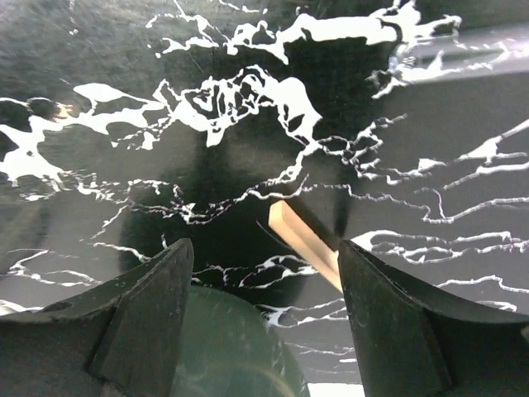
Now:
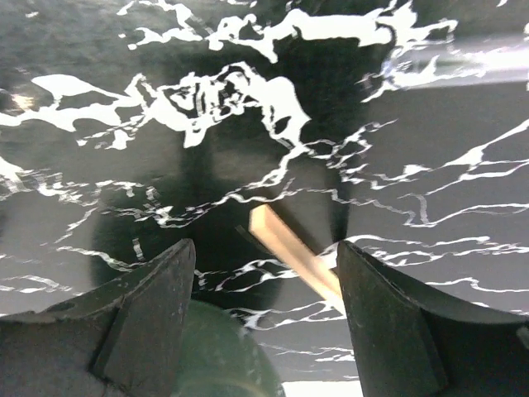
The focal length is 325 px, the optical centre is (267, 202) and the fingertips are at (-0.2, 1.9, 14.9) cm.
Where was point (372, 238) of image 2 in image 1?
[390, 233]
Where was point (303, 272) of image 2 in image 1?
[322, 268]
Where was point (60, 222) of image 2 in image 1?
[96, 219]
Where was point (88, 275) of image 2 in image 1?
[119, 270]
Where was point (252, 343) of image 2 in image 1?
[277, 336]
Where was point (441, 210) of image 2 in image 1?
[459, 204]
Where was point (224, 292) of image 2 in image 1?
[246, 288]
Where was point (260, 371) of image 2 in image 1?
[284, 364]
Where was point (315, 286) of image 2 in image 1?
[335, 283]
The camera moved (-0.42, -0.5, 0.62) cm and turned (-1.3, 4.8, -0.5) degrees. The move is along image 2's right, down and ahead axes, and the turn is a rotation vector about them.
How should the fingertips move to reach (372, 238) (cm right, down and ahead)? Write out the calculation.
In image 1: (390, 233)
Lens distortion: small
Without the rotation = (390, 233) rotated by (1.3, -4.8, 0.5) degrees = (359, 226)
Shift in x = 359 - 372 = -13 px
Pixels from centre = 359 - 267 = 92 px
Depth = (focal length * move right - pixels from centre * move ahead) / shift = (325 * (-0.42) - 92 * 0.62) / (-13) = (-136.5 - 57.04) / (-13) = -193.54 / (-13) = 14.9 cm
Right of the camera = (x - centre x) * depth / focal length = (372 - 267) * 14.9 / 325 = 4.8 cm
Down from the camera = (y - centre y) * depth / focal length = (238 - 202) * 14.9 / 325 = 1.7 cm
Offset = (right, down, depth) - fingertips = (4.8, 1.7, 14.9) - (-0.2, 1.9, 14.9) = (5.0, -0.2, 0.0) cm
Between the fingers? maybe
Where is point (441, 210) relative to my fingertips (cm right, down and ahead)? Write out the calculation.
In image 1: (459, 204)
Lens distortion: small
Without the rotation = (459, 204) rotated by (1.3, -4.8, 0.5) degrees = (424, 198)
Shift in x = 424 - 441 = -17 px
Pixels from centre = 424 - 267 = 157 px
Depth = (focal length * move right - pixels from centre * move ahead) / shift = (325 * (-0.42) - 157 * 0.62) / (-17) = (-136.5 - 97.34) / (-17) = -233.84 / (-17) = 13.8 cm
Right of the camera = (x - centre x) * depth / focal length = (441 - 267) * 13.8 / 325 = 7.4 cm
Down from the camera = (y - centre y) * depth / focal length = (210 - 202) * 13.8 / 325 = 0.3 cm
Offset = (right, down, depth) - fingertips = (7.4, 0.3, 13.8) - (-0.2, 1.9, 14.9) = (7.6, -1.6, -1.1) cm
Between the fingers? no
